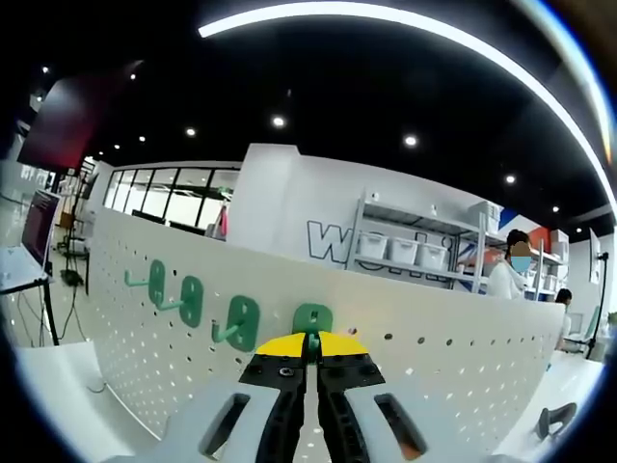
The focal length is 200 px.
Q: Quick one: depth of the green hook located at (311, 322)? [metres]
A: 0.12 m.
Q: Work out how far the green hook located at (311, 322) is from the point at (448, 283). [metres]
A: 2.87 m.
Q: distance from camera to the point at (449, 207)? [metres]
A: 2.41 m.
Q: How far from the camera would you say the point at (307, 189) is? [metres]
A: 2.70 m.
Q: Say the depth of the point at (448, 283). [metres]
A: 2.25 m.
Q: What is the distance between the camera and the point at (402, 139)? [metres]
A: 2.27 m.
